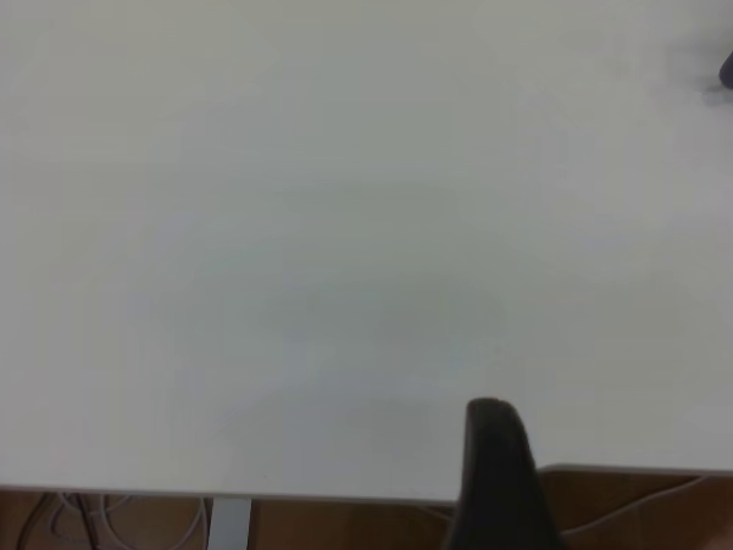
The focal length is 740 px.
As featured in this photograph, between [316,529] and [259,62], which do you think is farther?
[316,529]

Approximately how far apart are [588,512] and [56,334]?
1.345 m

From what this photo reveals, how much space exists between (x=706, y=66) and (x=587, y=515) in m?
1.196

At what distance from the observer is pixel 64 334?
1.647ft

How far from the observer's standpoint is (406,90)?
590 millimetres

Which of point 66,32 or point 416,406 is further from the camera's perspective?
point 66,32

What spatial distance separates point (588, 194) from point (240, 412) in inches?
11.51

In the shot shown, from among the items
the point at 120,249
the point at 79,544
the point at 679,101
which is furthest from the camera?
the point at 79,544

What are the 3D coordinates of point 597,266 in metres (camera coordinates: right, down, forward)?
(0.161, -0.006, 0.523)

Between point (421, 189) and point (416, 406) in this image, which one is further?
point (421, 189)

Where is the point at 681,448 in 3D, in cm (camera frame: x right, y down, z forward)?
(19.6, 10.8, 46.9)

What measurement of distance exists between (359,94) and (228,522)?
4.422 feet

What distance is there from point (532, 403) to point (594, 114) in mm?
239

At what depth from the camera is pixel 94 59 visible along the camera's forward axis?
60.3cm

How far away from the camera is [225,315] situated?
0.508 meters

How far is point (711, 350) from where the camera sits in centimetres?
49.6

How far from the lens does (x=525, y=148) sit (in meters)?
0.566

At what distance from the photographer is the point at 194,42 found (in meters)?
0.611

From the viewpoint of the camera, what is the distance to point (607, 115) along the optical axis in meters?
0.579

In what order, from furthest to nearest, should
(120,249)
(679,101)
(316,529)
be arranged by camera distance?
(316,529) → (679,101) → (120,249)

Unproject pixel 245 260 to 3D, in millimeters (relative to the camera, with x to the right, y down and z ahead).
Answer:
(-85, -10, 525)

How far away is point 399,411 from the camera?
478 mm

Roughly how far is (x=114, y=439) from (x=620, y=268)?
0.355 metres
